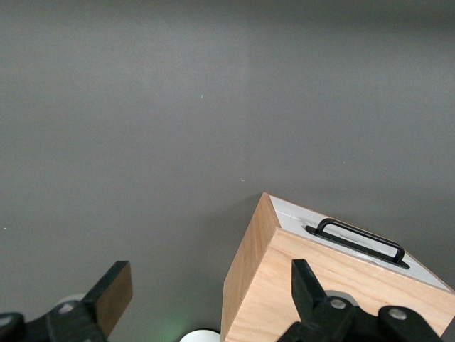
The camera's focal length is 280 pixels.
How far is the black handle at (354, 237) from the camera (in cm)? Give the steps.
Physical size ≈ 16.4 cm
Edge pixels: (319, 225), (403, 256)
Size in pixels = √((403 - 319)² + (256 - 225)²) = 90 px
Distance from the camera = focal length · physical size / size in pixels = 280 · 16.4 / 90 = 51.0 cm
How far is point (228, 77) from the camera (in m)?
0.586
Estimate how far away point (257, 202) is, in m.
0.645
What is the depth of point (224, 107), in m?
0.600
